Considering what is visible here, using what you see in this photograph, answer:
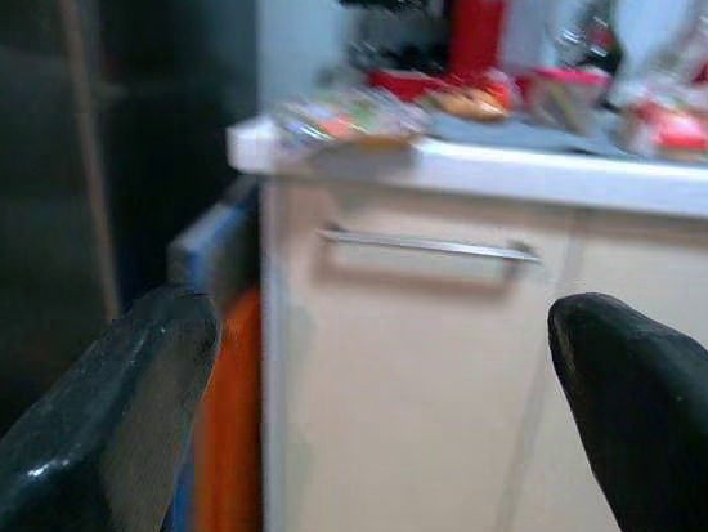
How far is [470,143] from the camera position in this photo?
509 mm

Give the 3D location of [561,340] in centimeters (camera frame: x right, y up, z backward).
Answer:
(3.9, -1.4, -9.9)

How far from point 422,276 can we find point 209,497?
383mm

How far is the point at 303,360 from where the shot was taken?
0.604 metres

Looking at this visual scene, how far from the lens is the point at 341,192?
0.508m

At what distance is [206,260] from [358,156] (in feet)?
0.569

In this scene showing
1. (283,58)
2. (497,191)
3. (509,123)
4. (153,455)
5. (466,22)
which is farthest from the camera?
(283,58)

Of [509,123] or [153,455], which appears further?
[509,123]

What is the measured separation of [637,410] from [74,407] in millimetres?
74

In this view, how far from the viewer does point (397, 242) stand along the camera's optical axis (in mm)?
516

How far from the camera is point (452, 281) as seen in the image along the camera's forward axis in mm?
535

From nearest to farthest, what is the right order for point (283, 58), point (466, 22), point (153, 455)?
1. point (153, 455)
2. point (466, 22)
3. point (283, 58)

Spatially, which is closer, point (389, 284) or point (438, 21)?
point (389, 284)

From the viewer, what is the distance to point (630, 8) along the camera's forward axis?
889 mm

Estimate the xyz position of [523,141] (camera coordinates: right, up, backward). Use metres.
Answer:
(0.168, 0.123, -0.520)

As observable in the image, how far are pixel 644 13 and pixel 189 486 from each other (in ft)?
3.297

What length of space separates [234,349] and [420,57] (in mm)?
585

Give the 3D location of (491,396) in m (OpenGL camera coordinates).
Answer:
(0.152, -0.145, -0.588)

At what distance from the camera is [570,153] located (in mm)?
497

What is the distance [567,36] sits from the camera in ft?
2.698

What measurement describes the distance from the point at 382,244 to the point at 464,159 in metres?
0.112

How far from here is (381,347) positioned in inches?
22.86

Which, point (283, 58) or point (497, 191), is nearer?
point (497, 191)
